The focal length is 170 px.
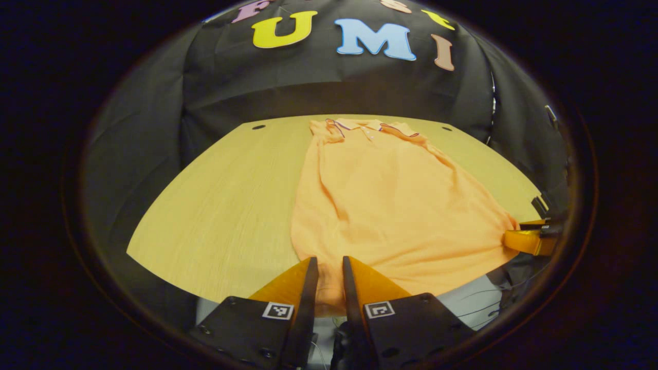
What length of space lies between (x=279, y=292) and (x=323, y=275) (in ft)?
0.208

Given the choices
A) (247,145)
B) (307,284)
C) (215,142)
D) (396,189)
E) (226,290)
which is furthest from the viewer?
(215,142)

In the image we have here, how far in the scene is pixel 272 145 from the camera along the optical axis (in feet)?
1.379

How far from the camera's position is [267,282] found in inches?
5.25

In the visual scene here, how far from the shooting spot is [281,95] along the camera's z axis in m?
0.647

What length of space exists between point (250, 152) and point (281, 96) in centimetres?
48.0

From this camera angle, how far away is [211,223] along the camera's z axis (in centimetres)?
19.5

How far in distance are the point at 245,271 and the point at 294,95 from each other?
2.620 ft

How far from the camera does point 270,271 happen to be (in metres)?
0.145

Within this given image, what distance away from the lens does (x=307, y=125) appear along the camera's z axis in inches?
22.60

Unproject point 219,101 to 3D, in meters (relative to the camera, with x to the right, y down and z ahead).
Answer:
(-0.596, -0.543, 0.615)

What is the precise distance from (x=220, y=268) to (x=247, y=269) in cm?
3.7

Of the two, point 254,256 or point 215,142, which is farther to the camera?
point 215,142

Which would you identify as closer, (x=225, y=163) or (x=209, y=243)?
(x=209, y=243)

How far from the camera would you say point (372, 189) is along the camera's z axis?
249mm

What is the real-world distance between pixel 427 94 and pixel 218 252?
1021 mm

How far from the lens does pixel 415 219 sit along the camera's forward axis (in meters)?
0.195

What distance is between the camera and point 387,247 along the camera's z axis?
0.540ft

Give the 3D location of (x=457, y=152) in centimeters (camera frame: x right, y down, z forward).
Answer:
(39.1, -12.9, 37.7)

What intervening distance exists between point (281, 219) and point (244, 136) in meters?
0.474

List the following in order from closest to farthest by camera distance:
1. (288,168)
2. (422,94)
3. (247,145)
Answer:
(288,168), (247,145), (422,94)

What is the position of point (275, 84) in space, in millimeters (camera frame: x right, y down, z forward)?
(-254, -571, 599)

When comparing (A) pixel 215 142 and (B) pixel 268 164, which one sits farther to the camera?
(A) pixel 215 142
